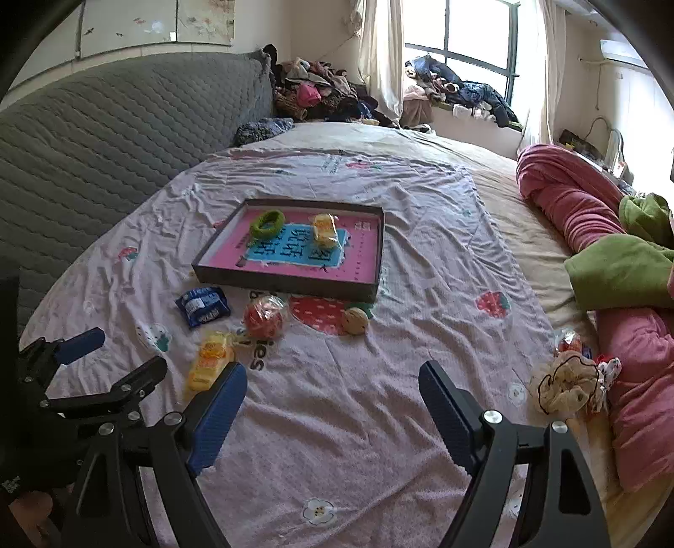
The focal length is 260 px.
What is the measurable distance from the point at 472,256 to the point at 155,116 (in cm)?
110.8

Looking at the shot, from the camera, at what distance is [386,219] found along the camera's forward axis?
51.9cm

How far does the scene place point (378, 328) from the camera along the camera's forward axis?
33.3 cm

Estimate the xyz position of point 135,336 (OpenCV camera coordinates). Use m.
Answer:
(-0.299, 0.062, 0.300)

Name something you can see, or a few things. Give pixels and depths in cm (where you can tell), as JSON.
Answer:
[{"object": "dark shallow tray", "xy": [287, 287], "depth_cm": 38.0}, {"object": "blue snack bag", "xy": [203, 306], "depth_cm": 33.3}, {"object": "cream scrunchie", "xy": [567, 386]}, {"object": "long yellow cracker pack", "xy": [209, 365], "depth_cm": 25.6}, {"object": "red wrapped ball", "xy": [264, 316], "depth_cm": 28.6}, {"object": "green ring", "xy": [266, 224]}]

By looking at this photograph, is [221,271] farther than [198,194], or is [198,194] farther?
[198,194]

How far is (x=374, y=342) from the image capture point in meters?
0.316

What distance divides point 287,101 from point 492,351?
188.1 cm

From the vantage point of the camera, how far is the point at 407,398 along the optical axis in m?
0.255

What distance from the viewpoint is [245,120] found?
3.752 feet

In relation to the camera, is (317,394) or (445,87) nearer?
(317,394)

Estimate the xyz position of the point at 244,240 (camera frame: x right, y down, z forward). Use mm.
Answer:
(-175, -106, 471)

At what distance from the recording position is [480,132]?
80.11 inches

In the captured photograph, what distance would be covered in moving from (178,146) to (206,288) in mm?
832

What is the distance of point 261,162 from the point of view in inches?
29.65

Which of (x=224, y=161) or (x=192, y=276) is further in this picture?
(x=224, y=161)

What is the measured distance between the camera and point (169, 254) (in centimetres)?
44.4

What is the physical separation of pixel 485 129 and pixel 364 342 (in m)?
2.926
